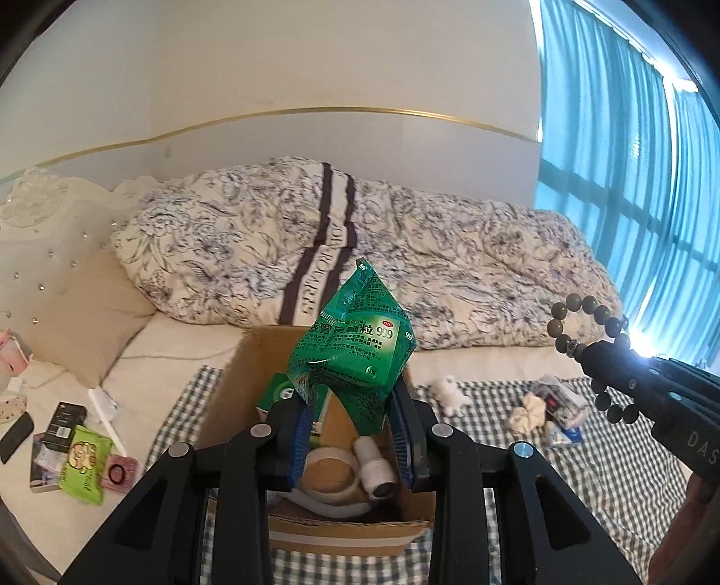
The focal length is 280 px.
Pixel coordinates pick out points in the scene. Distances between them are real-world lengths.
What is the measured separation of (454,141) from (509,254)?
0.661 m

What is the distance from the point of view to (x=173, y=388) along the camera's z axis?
0.456m

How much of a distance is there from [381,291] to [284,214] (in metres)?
0.726

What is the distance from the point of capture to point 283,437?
0.077m

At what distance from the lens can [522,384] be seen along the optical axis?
47.3 cm

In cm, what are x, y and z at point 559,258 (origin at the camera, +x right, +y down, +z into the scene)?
(66.8, -15.8, 68.7)

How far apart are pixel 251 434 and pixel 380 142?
126.9 centimetres

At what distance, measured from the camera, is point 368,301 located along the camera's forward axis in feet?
0.379

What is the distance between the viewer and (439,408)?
0.448 m

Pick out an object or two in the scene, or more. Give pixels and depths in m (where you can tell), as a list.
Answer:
- crumpled green medicine packet (353, 349): 0.101 m
- tape roll (331, 477): 0.338 m
- bead bracelet (585, 315)
- open cardboard box (252, 374): 0.383 m
- small white bottle (376, 466): 0.308 m
- green wipes pack (86, 459)

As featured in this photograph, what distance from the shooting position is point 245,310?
0.587m

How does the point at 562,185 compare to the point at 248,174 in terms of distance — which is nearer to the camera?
the point at 248,174

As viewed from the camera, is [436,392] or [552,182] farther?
[552,182]

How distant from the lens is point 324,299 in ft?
2.038

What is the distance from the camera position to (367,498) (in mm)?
295

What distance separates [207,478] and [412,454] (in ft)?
0.199

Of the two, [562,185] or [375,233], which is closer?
[375,233]

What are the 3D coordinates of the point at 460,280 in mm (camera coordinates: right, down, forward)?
(294, -74, 690)
